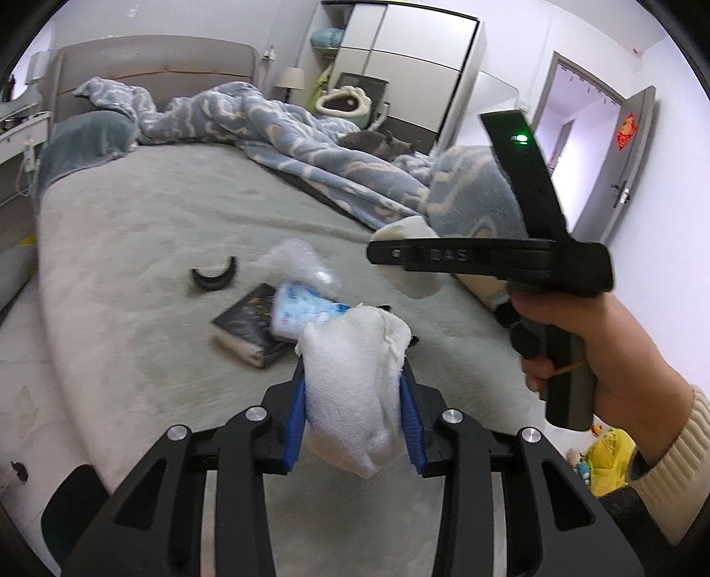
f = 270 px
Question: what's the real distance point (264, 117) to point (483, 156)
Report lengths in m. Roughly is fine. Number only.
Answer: 0.59

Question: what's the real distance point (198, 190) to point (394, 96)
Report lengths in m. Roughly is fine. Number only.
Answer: 1.98

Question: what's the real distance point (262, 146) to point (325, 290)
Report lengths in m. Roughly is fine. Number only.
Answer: 0.61

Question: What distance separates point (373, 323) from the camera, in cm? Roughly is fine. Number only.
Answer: 12

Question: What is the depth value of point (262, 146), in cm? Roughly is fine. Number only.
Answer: 65

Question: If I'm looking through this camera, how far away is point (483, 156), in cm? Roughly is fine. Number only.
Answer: 32

